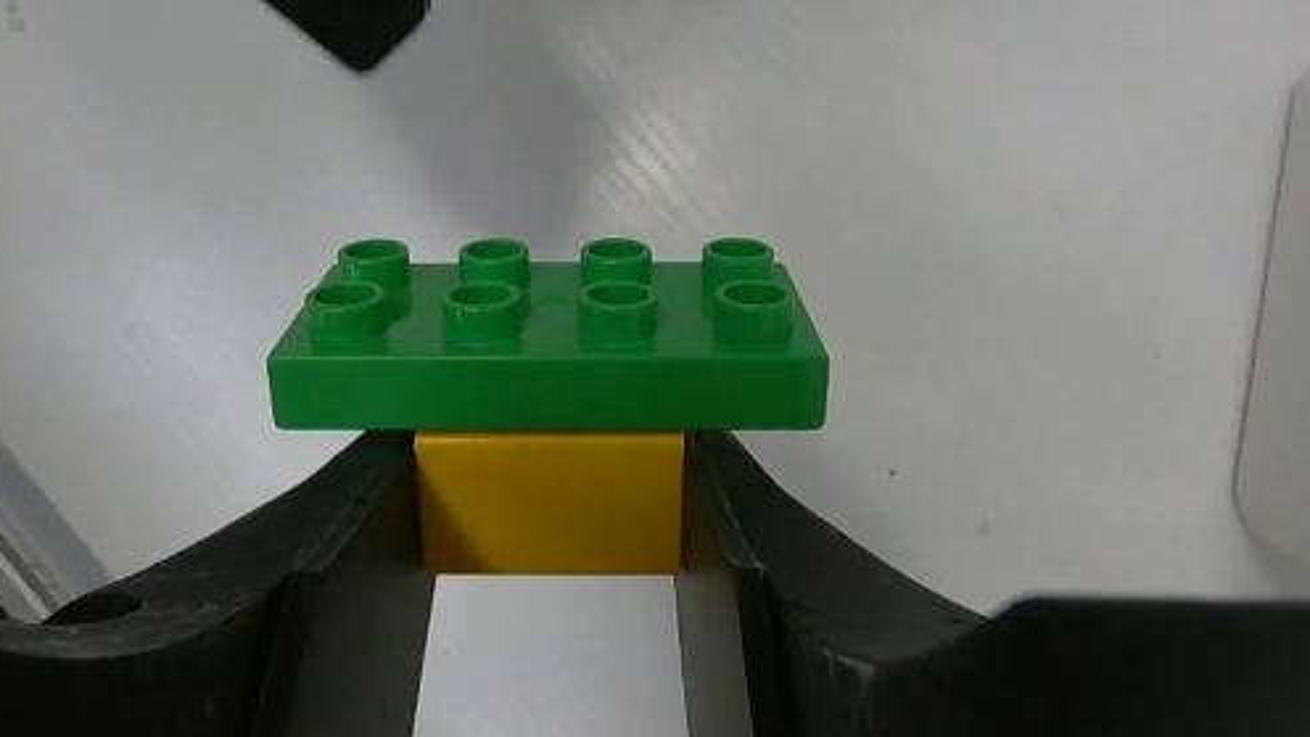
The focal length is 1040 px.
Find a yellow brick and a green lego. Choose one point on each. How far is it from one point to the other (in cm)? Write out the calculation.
Yellow brick: pixel (511, 500), depth ≈ 12.1 cm
Green lego: pixel (616, 336), depth ≈ 11.9 cm
Offset across the image ≈ 2.3 cm
Depth offset = 12.1 - 11.9 = 0.2 cm
Distance = sqrt(offset across the image^2 + depth offset^2) = sqrt(2.3^2 + 0.2^2) = 2.3 cm
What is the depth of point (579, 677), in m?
0.283
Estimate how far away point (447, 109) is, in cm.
28.6
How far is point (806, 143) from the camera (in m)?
0.279
